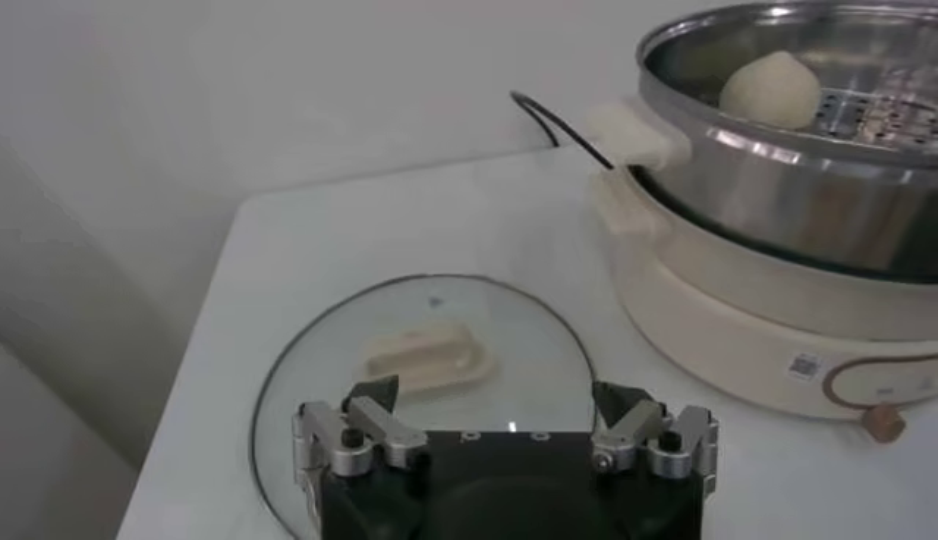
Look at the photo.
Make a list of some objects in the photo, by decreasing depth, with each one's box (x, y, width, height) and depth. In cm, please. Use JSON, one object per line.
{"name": "black power cord", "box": [510, 91, 104, 79], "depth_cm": 63.6}
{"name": "white steamed bun", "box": [720, 51, 101, 78], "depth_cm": 37.8}
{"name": "glass pot lid", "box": [251, 274, 344, 265], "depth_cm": 37.7}
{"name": "white electric cooker", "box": [589, 1, 349, 441], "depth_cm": 28.3}
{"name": "metal steamer pot", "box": [636, 1, 302, 282], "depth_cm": 24.3}

